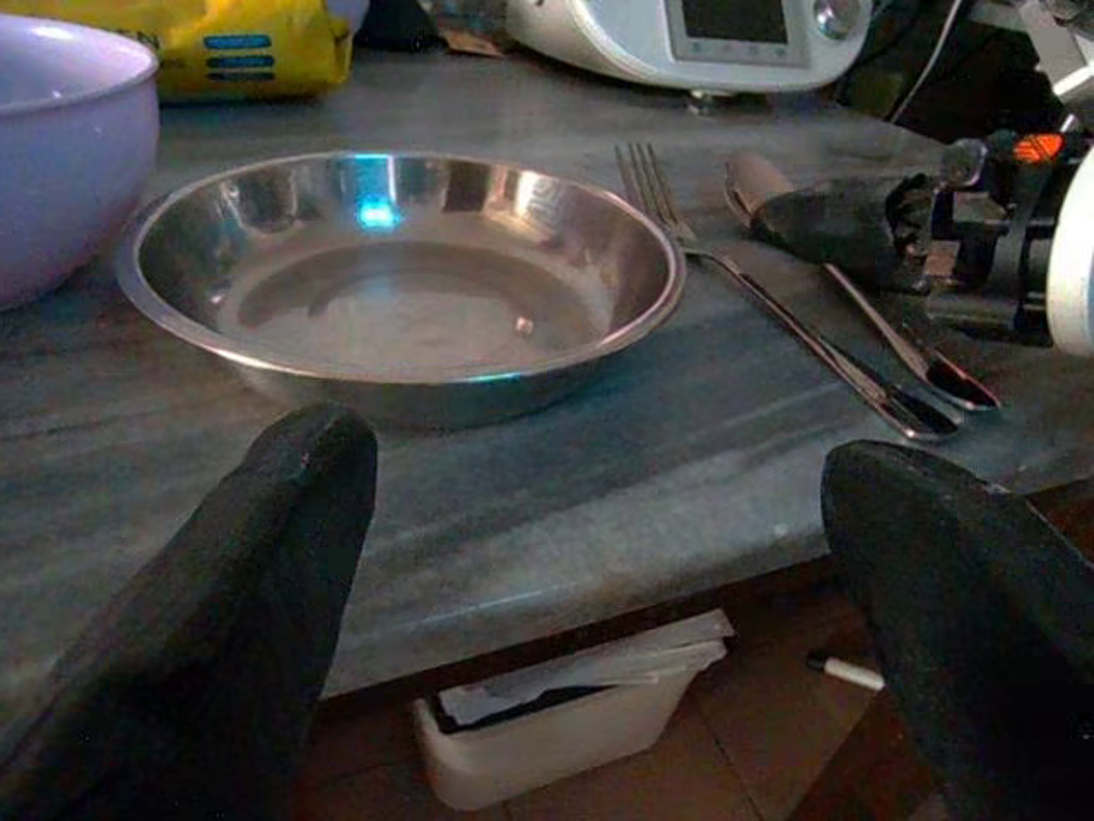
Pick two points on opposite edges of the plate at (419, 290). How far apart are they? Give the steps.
True size ≈ 14.3 cm
Edge pixels: (114, 261), (671, 314)
Size in the image = √((671 − 114)² + (314 − 261)²) = 560 px
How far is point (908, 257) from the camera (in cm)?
22.7
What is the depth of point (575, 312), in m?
0.223
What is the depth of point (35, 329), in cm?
19.1
